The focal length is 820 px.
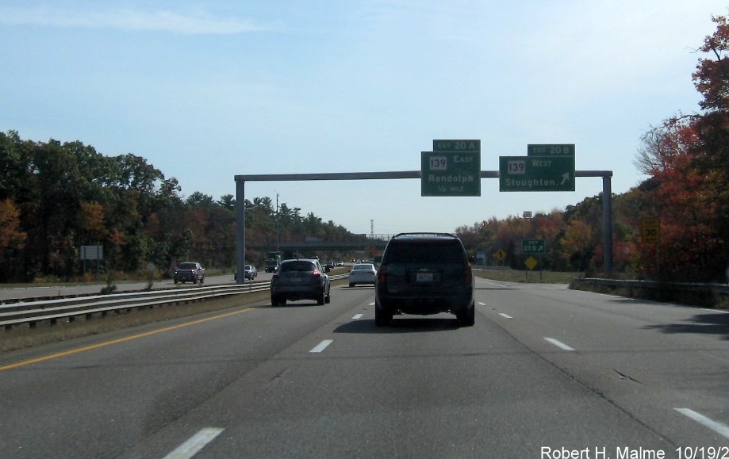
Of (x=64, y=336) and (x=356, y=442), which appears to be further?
(x=64, y=336)

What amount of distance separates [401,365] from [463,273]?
20.3 feet

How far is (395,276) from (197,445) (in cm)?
1098

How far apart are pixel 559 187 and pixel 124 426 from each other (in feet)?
114

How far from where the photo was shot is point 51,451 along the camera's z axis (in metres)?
7.16

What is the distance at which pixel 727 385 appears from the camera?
10.1 metres

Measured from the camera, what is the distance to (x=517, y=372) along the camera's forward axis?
11.3 meters

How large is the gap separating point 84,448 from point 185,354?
6.46 meters

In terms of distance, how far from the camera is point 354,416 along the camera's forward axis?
8.48 meters

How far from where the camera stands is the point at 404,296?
17.9 m

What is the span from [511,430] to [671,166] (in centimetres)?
4376

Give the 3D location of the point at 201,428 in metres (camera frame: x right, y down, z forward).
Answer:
(-1.57, 1.92, 7.96)

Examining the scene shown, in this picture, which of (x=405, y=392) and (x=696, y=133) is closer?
(x=405, y=392)

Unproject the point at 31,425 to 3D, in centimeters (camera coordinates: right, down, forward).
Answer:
(-333, 196, 822)

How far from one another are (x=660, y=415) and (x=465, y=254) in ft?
32.5

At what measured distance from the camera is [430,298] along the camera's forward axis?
17858mm

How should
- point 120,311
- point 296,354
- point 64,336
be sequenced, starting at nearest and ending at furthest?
point 296,354
point 64,336
point 120,311

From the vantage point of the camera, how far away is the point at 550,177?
40.5 m

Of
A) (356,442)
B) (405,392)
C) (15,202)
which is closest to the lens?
(356,442)

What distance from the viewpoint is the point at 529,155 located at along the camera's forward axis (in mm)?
40323

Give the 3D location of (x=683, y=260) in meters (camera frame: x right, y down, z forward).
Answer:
(16.05, 1.56, 41.40)

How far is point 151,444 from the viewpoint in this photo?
735 centimetres

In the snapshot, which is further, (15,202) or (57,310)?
(15,202)
